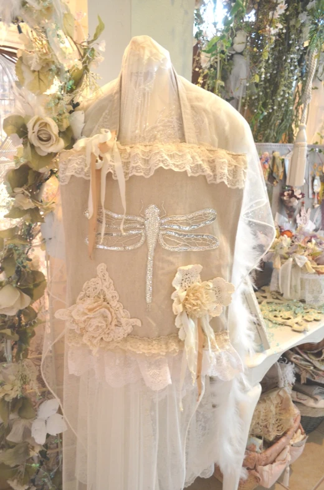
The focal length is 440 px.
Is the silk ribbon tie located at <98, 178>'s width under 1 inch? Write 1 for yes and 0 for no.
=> 0
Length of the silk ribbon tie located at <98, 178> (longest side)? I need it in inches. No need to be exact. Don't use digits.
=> ten inches
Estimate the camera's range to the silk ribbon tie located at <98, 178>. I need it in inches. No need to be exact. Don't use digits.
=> thirty-five inches
